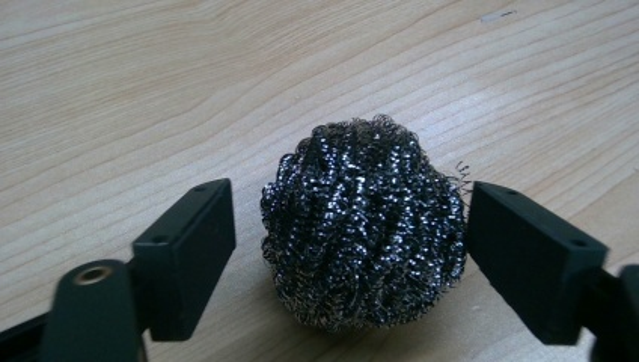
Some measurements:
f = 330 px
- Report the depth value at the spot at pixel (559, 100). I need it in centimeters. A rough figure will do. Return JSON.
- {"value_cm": 14}
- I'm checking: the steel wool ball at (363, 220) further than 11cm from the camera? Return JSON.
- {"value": false}
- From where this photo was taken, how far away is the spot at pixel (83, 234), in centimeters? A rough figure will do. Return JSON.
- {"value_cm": 13}
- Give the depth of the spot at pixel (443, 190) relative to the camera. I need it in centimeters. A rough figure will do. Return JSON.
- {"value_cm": 8}
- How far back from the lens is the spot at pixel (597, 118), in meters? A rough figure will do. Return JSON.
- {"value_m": 0.14}
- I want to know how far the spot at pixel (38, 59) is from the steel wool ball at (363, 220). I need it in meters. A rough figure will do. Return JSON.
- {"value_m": 0.19}
